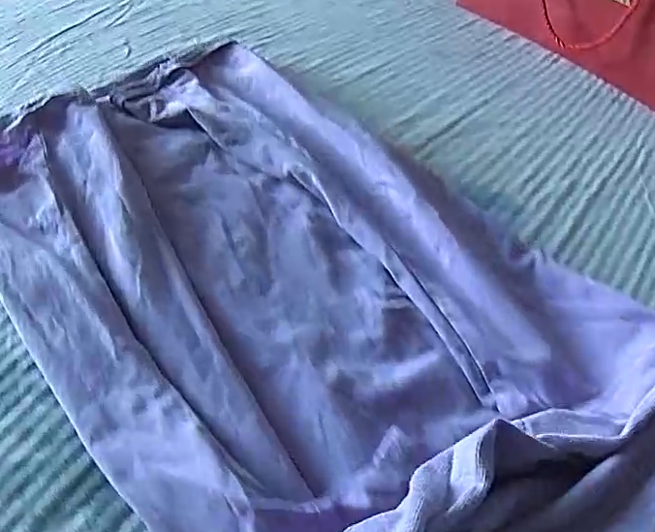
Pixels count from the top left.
Point (101, 519) sits 8.3 inches from the camera.
The range from the camera to point (355, 113) is 16.3 inches.
The photo places point (283, 518) at a depth of 8.1 inches.
Seen from the camera, point (310, 407) lies at a depth of 9.7 inches.
In this image, the depth of point (306, 160) is roughly 13.8 inches.
The depth of point (202, 155) minus the depth of point (544, 513) comes out to 9.0 inches.
The segment joining point (202, 155) and point (283, 518) has a length of 9.3 inches.
Measured in 3D, the distance from point (355, 113) to point (101, 519) is 12.1 inches.
